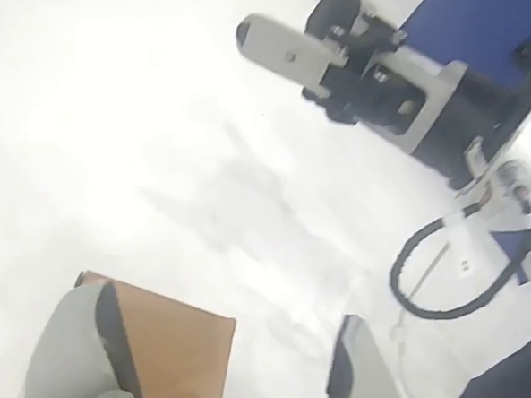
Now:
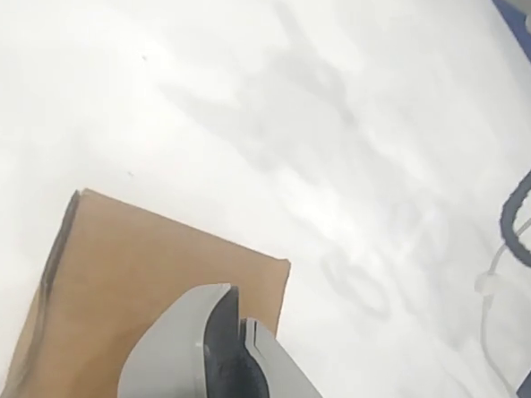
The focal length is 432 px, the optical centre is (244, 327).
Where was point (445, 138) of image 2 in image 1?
[366, 221]
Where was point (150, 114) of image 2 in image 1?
[128, 210]
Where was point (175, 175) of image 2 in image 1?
[148, 256]
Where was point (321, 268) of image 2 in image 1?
[267, 326]
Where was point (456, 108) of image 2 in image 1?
[374, 197]
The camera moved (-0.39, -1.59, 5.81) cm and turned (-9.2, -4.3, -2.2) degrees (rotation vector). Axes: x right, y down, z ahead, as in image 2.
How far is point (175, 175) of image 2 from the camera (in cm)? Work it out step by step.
In image 1: (148, 256)
Lens distortion: small
Without the rotation = (148, 256) rotated by (9.2, 4.3, 2.2) degrees = (183, 181)
Disparity in x = 183 − 175 = 8 px, too small to triangulate
Estimated depth ≈ 24.6 cm
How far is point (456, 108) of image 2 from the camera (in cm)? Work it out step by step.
In image 1: (374, 197)
Lens distortion: too large to triangulate
Estimated depth ≈ 36.7 cm
